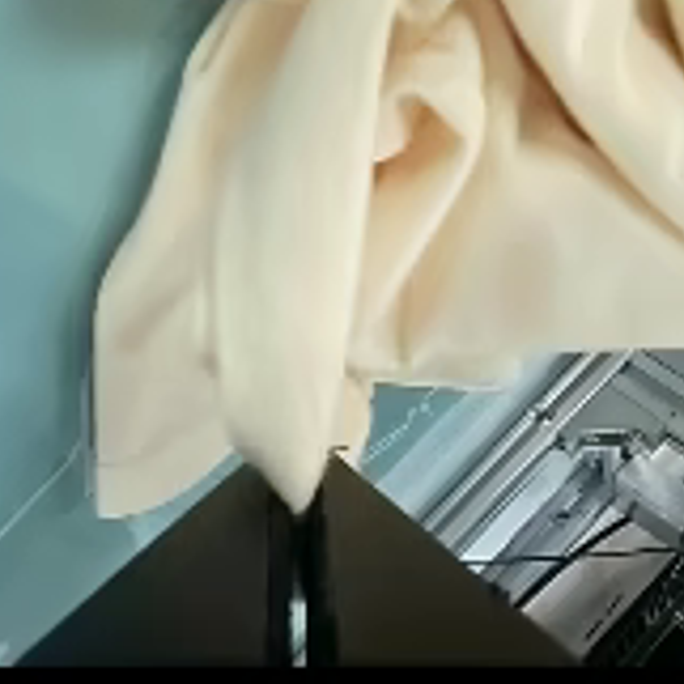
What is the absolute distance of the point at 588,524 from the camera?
21.27 inches

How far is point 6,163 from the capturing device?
0.170 m

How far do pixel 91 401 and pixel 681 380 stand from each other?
26.5 cm

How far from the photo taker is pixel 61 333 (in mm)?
201

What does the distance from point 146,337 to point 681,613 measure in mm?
335

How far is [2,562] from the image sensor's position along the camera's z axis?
9.07 inches

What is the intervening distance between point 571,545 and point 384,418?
0.856 ft

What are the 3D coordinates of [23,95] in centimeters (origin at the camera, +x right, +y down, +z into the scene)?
(-5.2, -4.0, 16.4)

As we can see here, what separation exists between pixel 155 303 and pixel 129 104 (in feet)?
0.130

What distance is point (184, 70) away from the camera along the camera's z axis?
0.602 ft

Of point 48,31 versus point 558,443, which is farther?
point 558,443

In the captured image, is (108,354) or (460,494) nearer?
(108,354)

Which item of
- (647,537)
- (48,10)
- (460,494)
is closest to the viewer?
(48,10)

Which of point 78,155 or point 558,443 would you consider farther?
point 558,443

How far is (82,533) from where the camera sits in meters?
0.246

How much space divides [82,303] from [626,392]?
265 mm

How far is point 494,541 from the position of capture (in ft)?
1.519

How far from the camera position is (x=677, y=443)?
0.403 m

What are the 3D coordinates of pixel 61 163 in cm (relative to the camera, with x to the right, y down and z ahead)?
(-4.9, -3.1, 17.7)

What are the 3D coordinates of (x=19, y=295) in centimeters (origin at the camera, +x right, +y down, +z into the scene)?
(-6.0, -0.9, 18.8)

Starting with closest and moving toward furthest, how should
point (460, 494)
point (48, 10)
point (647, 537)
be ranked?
point (48, 10) < point (460, 494) < point (647, 537)

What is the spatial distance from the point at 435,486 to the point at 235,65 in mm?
240

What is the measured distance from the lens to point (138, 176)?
0.192 m
